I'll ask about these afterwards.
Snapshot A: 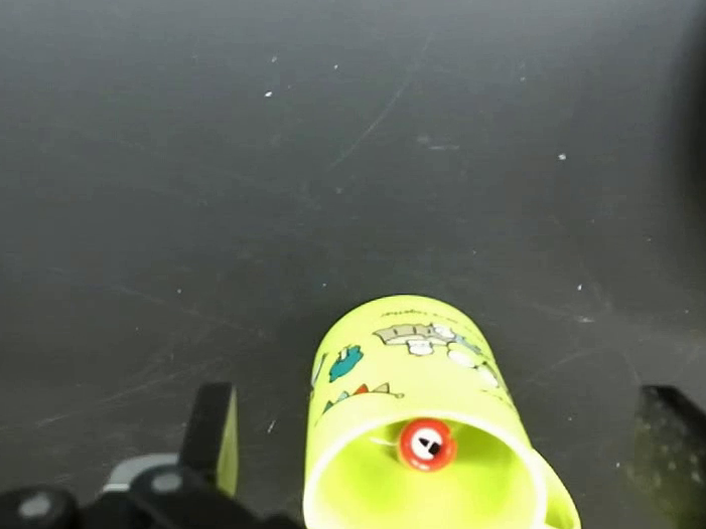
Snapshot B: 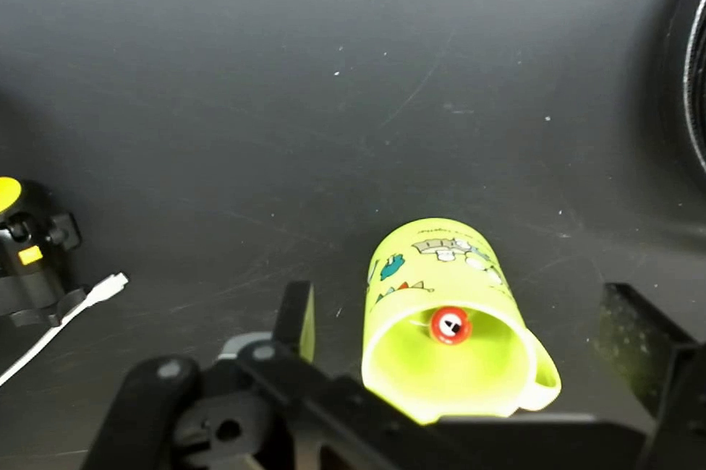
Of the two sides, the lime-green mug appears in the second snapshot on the right.
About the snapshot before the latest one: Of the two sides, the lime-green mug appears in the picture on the right.
